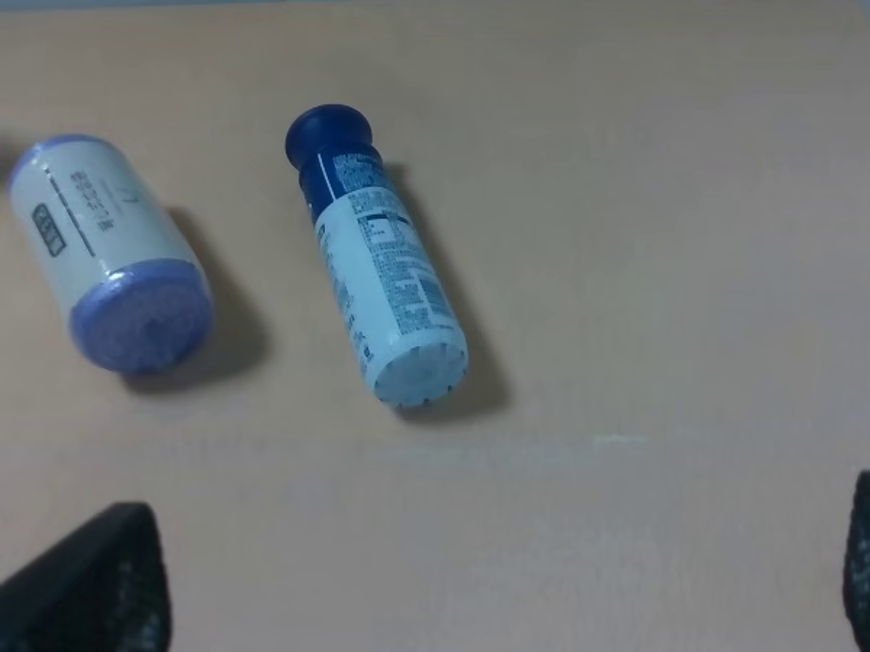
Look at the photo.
the bottle at pixel x=403, y=329 left/right of gripper	Left
axial distance tip to the bottle at pixel x=403, y=329	261 mm
